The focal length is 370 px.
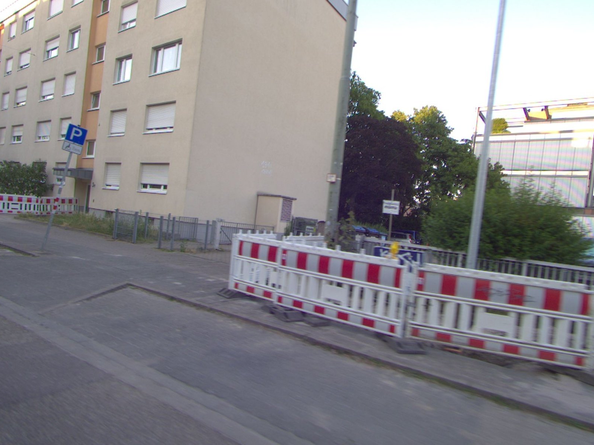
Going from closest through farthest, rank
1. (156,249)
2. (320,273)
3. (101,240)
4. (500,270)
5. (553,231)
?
(320,273) → (553,231) → (500,270) → (156,249) → (101,240)

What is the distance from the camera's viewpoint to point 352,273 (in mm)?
5115

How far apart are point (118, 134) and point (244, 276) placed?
1679cm

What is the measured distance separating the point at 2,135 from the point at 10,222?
1915 cm

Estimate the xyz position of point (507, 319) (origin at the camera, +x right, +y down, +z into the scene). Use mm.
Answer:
(4034, 1800, 6796)

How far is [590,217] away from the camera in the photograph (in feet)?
116

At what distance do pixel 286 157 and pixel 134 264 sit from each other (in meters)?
13.4

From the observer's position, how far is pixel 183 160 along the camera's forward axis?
16.6 meters

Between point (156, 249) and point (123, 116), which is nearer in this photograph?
point (156, 249)

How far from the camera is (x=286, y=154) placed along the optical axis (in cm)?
2132

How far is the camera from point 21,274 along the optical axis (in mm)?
7016

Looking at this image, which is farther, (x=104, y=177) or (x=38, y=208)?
(x=38, y=208)

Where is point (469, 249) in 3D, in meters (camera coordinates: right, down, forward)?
(3.99, 0.61, 8.29)

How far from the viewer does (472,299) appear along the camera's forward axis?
177 inches

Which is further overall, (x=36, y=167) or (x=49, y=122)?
(x=49, y=122)

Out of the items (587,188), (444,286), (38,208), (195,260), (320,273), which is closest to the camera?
(444,286)

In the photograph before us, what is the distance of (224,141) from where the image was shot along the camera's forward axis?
17.7 metres

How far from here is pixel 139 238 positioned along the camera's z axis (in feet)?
48.3

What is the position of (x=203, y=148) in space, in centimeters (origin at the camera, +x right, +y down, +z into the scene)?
(-419, -320, 1678)

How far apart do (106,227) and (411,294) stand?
519 inches

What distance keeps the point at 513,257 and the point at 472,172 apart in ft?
92.2

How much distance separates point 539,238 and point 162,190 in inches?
604

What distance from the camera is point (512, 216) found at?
839 cm
